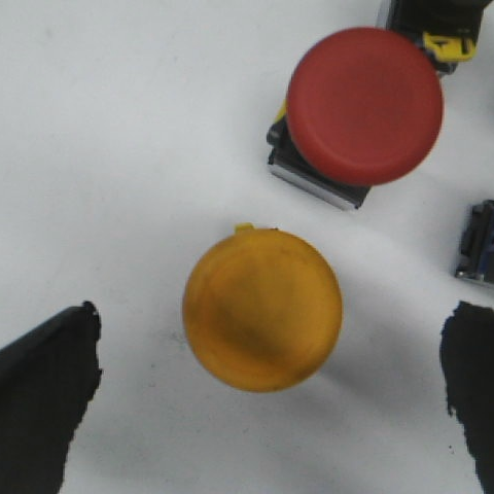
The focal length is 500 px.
1. When the yellow button at (261,298) is pulled away from the red button at (364,92), which side of the yellow button at (261,298) goes last, left or right?
right
2. Suppose the robot spins its wrist half a turn around the camera's viewing axis. Would the yellow button at (261,298) then appear right or left of the red button at (364,92)?
right
